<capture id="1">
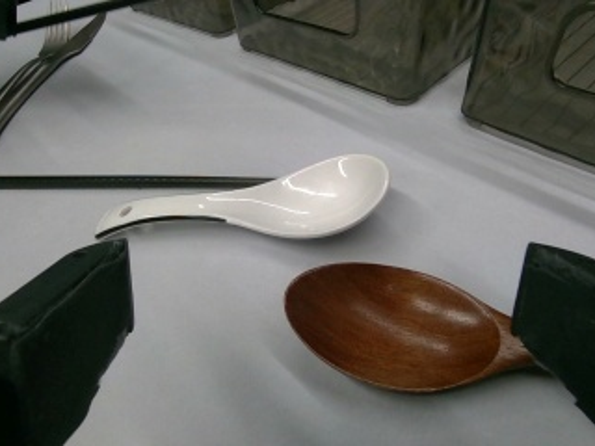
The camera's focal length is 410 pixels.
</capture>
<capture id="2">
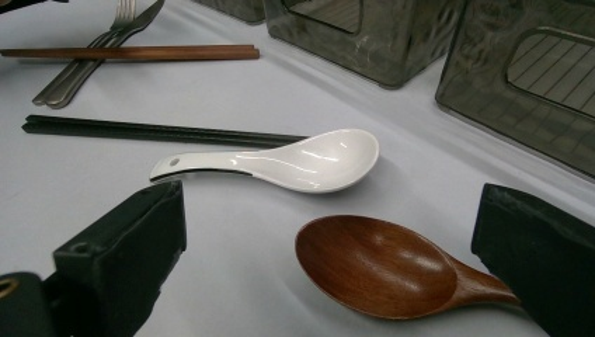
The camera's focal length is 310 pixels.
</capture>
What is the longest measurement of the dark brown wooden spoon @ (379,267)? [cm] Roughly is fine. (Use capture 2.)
Approximately 7 cm.

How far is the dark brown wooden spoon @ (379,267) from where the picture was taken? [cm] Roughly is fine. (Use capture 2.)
Estimated at 13 cm.

